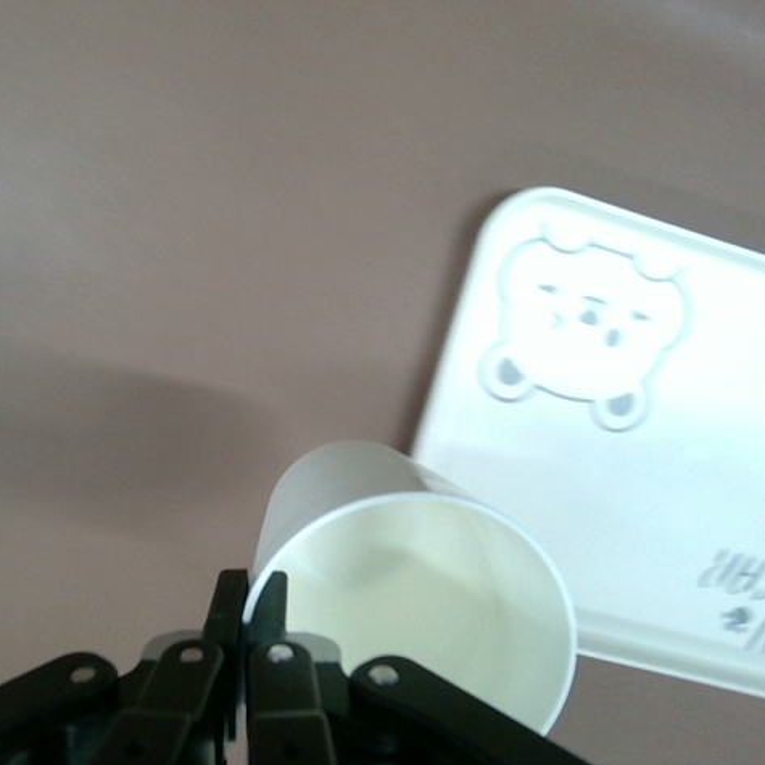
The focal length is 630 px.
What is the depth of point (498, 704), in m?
0.16
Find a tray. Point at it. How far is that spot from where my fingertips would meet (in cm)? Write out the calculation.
Where the fingertips would meet: at (250, 629), depth: about 16.4 cm
Tray: at (616, 395), depth: about 31.7 cm
Forward = object depth - fingertip depth = 31.7 - 16.4 = 15.3 cm
Right of the fingertips: about 17.7 cm
Down from the fingertips: about -6.1 cm
Total distance = sqrt(forward^2 + right^2 + down^2) = sqrt(15.3^2 + 17.7^2 + (-6.1)^2) = 24.2 cm
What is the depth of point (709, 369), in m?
0.32
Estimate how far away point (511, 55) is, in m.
0.29
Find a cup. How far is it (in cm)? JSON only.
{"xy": [401, 567], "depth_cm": 21.9}
